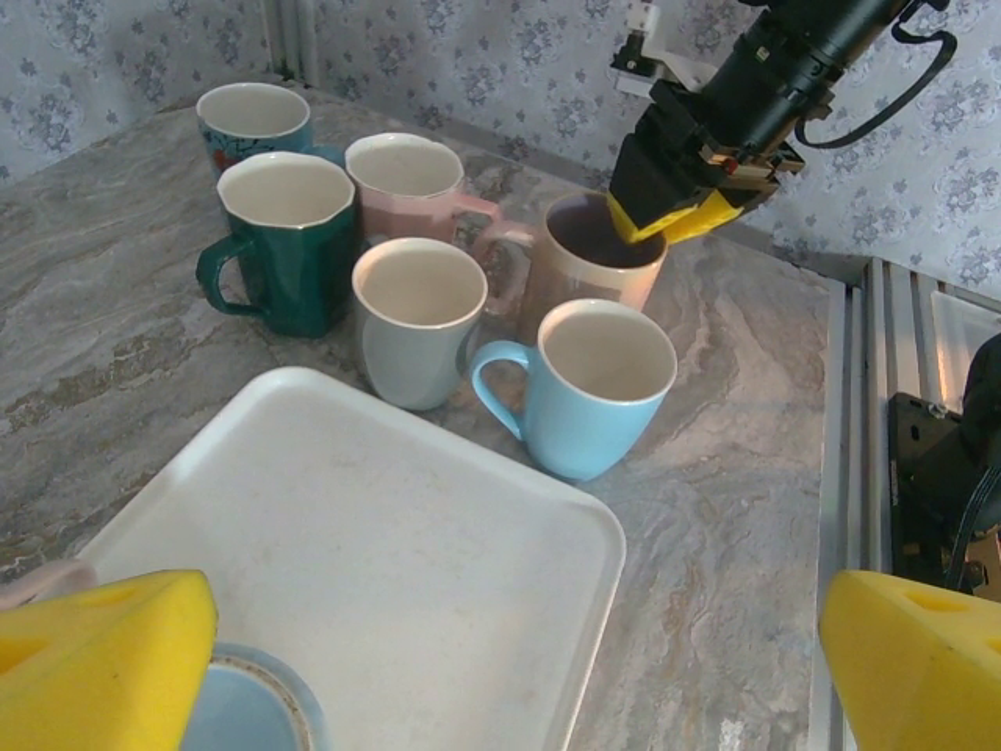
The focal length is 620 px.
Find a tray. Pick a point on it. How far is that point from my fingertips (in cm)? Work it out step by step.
Where the fingertips would meet: pixel (516, 607), depth: about 9.3 cm
Tray: pixel (391, 532), depth: about 36.9 cm
Forward = object depth - fingertip depth = 36.9 - 9.3 = 27.6 cm
Right of the fingertips: about -7.1 cm
Down from the fingertips: about 5.9 cm
Straight-line distance = sqrt(forward^2 + right^2 + down^2) = sqrt(27.6^2 + (-7.1)^2 + 5.9^2) = 29.1 cm
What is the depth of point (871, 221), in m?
0.64
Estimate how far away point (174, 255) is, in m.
0.50
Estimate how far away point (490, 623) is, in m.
0.34
